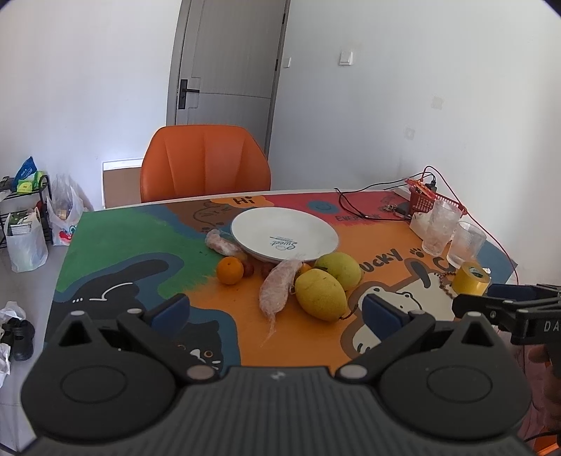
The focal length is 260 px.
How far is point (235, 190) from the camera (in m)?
0.97
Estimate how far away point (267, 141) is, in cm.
219.4
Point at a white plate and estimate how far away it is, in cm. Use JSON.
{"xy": [285, 234], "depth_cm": 54.0}
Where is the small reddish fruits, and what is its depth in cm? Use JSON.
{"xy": [248, 268], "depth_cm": 40.8}
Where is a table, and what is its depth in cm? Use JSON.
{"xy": [116, 242], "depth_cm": 43.9}
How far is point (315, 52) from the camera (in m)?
1.46
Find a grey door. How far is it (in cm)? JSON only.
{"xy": [228, 63], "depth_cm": 169.1}
